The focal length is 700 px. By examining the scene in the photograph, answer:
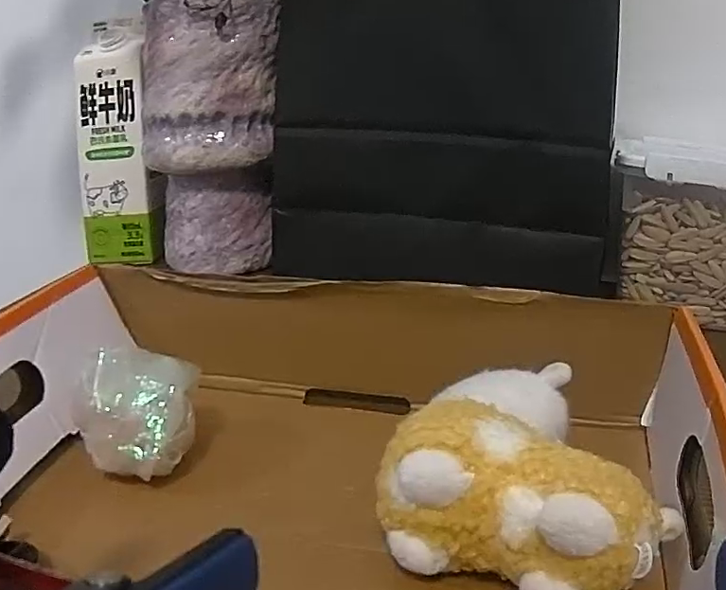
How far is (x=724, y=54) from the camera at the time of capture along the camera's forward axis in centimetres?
48.8

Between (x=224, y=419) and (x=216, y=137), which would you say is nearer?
(x=224, y=419)

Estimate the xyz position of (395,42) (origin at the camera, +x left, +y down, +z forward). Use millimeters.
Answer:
(-18, -180, 480)

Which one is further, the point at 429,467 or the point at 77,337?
the point at 77,337

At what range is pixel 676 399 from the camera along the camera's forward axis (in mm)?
284

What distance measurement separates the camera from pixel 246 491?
0.991 feet

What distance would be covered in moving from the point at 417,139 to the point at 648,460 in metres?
0.282

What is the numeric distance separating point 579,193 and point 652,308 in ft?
0.535

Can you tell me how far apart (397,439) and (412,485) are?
22 mm

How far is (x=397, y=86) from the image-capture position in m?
0.489

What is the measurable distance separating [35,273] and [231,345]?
1.883 feet

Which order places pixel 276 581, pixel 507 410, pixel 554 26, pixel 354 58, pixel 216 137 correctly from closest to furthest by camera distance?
pixel 276 581 → pixel 507 410 → pixel 554 26 → pixel 354 58 → pixel 216 137

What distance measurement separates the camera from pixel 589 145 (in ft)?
1.460

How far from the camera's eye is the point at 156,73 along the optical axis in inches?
21.42

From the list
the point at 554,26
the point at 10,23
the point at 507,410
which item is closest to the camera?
the point at 507,410

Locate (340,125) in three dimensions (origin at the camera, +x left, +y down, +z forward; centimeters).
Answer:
(1.9, -12.5, 51.3)

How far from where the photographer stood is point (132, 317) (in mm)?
400

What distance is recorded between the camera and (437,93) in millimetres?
479

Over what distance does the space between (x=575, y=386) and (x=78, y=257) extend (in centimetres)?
65.2

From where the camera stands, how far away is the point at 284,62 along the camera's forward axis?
1.682 feet

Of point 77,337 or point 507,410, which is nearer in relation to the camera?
point 507,410

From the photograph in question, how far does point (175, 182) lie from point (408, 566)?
435mm

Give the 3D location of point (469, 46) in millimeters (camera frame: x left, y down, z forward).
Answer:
(-67, -172, 461)
